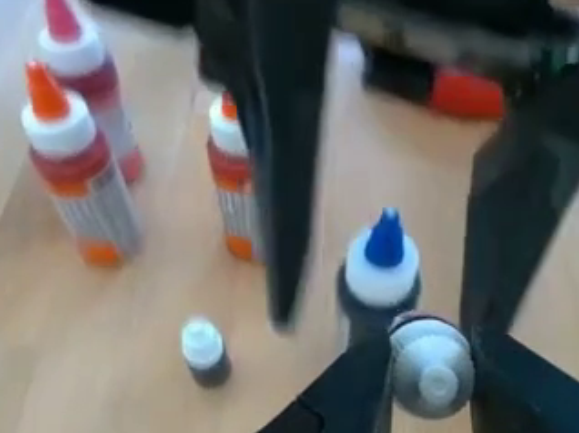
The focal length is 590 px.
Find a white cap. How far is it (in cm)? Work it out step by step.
Position in the image: (201, 341)
Endpoints: (202, 317), (202, 370)
Span in the image = 370 - 317 = 53 px
Real span ≈ 2.5 cm
Distance from the camera = focal length * real span / span in the image = 590 * 2.5 / 53 = 27.8 cm
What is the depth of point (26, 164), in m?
0.366
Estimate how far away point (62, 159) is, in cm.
26.2
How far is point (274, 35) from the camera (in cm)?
12.3
